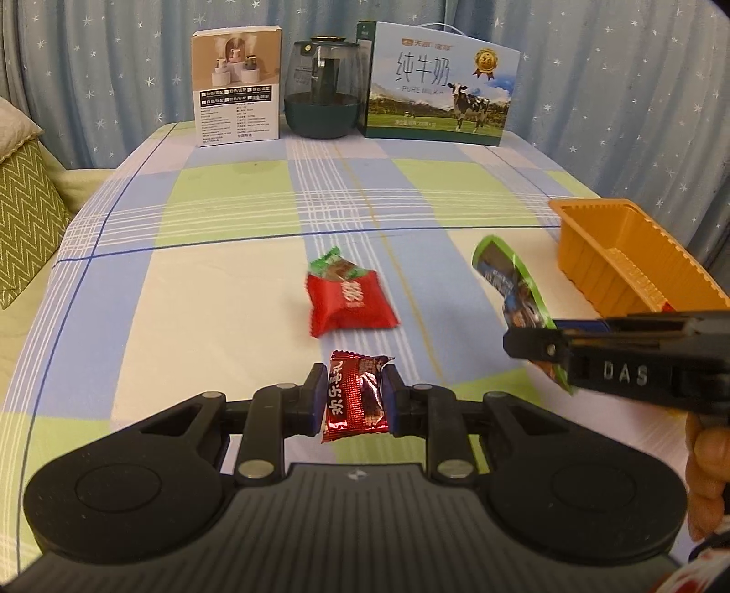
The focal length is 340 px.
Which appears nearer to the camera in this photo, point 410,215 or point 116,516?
point 116,516

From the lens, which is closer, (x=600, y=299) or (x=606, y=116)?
(x=600, y=299)

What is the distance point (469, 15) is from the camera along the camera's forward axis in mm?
581

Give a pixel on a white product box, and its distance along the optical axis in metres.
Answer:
[237,87], 0.420 metres

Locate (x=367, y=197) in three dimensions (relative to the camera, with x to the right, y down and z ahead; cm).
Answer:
(1.2, -10.4, 37.7)

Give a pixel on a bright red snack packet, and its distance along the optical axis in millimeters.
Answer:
[349, 304], 227 millimeters

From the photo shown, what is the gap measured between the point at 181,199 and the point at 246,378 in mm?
253

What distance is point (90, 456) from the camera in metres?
0.051

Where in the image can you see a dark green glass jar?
(322, 89)

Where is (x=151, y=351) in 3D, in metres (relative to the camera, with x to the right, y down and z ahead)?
(-0.147, 0.045, 0.210)

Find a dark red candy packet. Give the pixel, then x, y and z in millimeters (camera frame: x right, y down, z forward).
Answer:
(354,402), at (-1, 50, 146)

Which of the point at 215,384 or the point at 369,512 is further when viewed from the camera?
the point at 215,384

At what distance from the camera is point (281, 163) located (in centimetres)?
42.8

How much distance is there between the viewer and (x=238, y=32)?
36.2 centimetres

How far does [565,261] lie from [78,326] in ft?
1.521

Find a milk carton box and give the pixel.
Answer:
(438, 87)

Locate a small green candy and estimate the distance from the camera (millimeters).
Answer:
[336,267], 270 millimeters

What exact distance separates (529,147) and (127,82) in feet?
3.660

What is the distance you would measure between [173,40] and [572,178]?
100.1 centimetres

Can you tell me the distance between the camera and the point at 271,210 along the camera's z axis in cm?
34.2

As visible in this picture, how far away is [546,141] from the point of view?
0.739 meters

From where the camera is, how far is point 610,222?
1.125 ft

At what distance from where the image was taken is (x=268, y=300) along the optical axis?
25.7 centimetres
